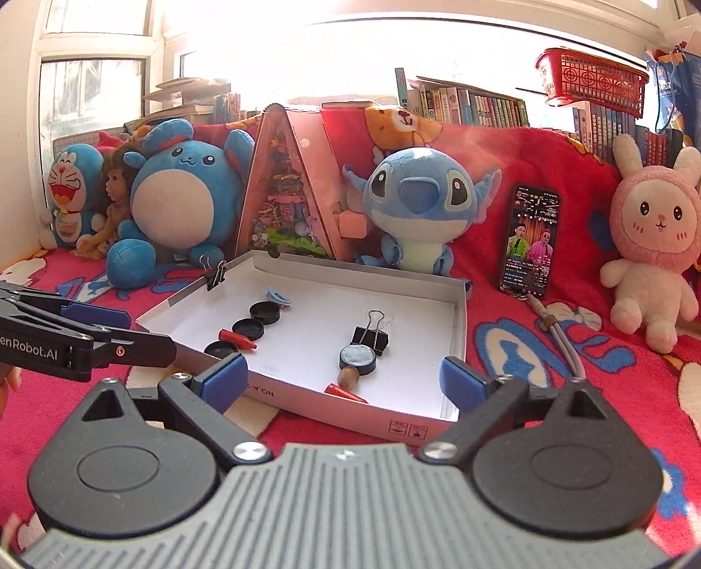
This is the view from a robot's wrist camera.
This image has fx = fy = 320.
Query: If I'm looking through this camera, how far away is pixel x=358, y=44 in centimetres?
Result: 60.2
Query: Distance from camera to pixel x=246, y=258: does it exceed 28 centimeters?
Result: Yes.
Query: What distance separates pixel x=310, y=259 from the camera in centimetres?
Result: 43.9
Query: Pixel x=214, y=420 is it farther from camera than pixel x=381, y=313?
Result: No.
